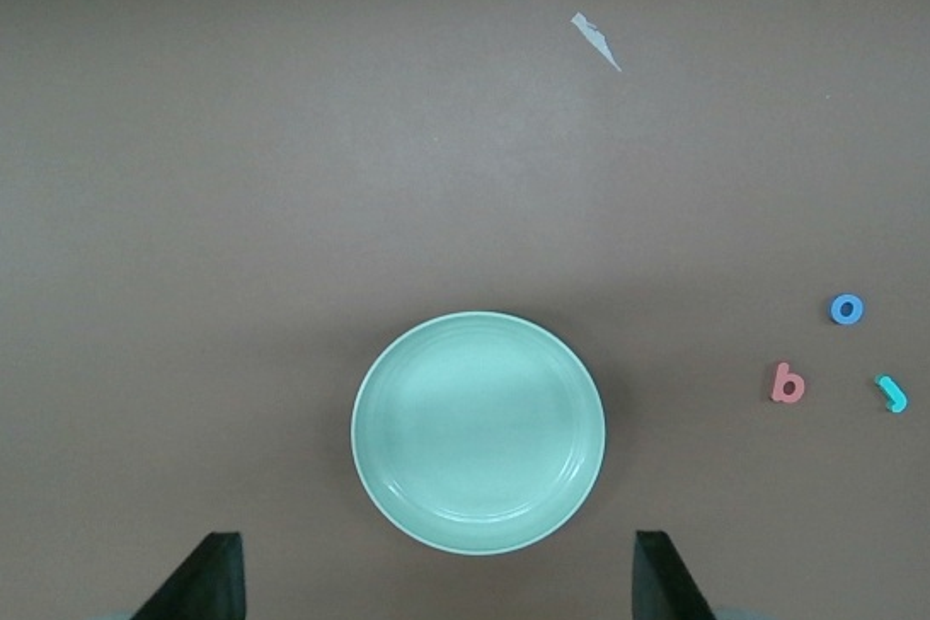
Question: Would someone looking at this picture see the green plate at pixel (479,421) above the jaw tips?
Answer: Yes.

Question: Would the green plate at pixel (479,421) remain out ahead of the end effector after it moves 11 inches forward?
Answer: Yes.

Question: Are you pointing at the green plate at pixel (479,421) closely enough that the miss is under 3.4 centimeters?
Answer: No.

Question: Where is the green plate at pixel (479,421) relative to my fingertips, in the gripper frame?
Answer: Right 0.3 inches / down 2.8 inches / forward 14.4 inches.

